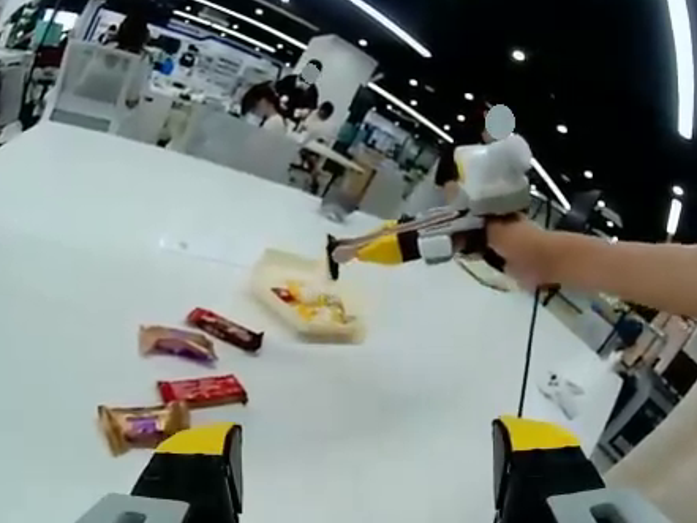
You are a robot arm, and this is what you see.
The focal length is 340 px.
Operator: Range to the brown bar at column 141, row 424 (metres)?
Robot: 0.201
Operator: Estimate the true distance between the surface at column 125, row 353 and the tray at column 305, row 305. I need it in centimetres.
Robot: 27.8
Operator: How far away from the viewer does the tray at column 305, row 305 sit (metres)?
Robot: 0.500
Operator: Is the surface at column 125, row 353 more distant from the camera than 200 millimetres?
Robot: Yes.
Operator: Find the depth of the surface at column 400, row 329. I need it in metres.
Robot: 0.618
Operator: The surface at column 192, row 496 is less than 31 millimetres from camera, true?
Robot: No.
